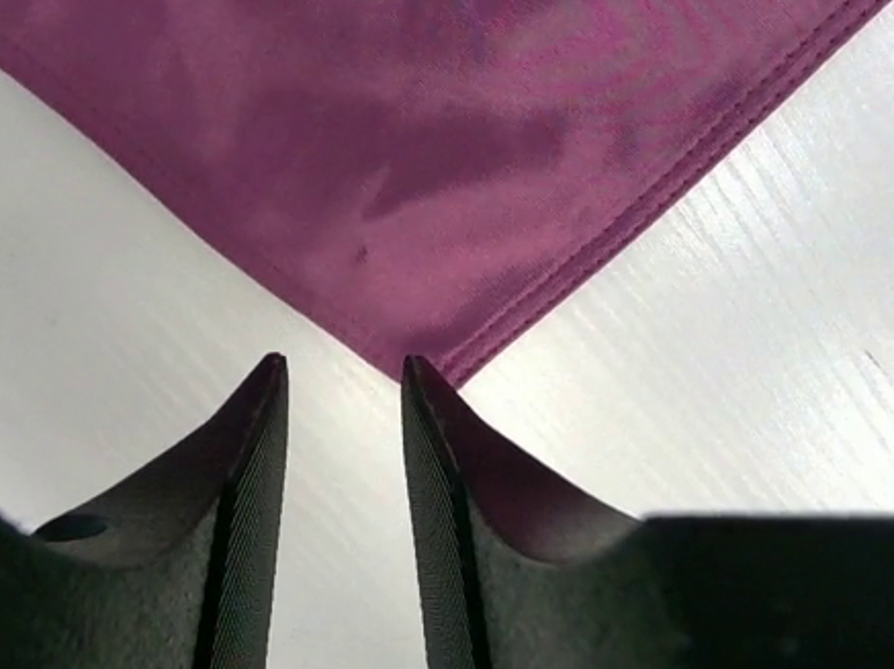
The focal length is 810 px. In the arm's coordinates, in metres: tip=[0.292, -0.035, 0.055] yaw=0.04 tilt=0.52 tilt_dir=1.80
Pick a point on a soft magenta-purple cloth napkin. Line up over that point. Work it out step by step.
Soft magenta-purple cloth napkin: at (414, 37)
Where the gripper would land: (362, 288)
Offset right in the image ≈ 0.010 m
Offset up in the image ≈ 0.058 m
Image right, in the arm's axes = (cos(yaw), sin(yaw)) = (cos(0.04), sin(0.04)) = (0.999, 0.040)
Image up, in the arm's axes = (-sin(yaw), cos(yaw)) = (-0.040, 0.999)
Move = offset right × image right + offset up × image up = 0.010 × (0.999, 0.040) + 0.058 × (-0.040, 0.999) = (0.008, 0.058) m
Goal = tip + move = (0.292, -0.035) + (0.008, 0.058) = (0.300, 0.023) m
Length of the move = √(0.008² + 0.058²) = 0.059 m
Lined up already (within 0.02 m)? 0.059 ≥ 0.02, so no
